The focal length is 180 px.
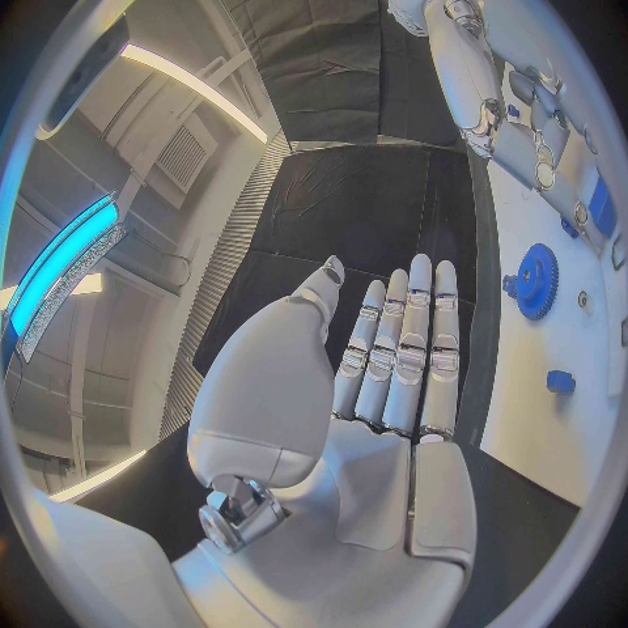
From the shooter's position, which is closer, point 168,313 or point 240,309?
point 240,309

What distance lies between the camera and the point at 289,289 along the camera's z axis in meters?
0.87

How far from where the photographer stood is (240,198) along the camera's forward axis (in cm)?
144.5

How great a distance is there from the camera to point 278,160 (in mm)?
1387

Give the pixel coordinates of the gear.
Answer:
(535, 279)

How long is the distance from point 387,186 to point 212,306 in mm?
1277

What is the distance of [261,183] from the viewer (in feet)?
4.47

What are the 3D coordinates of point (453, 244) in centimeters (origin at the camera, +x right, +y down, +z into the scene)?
(54.7, -23.1, 56.9)

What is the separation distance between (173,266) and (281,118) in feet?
4.45

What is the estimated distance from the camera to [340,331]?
2.339 feet

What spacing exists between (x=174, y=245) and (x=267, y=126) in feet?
4.81

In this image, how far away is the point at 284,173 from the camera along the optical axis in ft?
3.96

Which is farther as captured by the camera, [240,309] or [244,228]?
[244,228]

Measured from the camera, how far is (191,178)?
122.5 centimetres

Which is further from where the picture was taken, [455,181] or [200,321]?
[200,321]

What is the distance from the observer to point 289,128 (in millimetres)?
1082

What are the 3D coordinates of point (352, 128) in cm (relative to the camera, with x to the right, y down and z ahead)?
(24.3, -102.2, 94.8)

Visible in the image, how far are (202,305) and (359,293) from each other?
117.5 centimetres
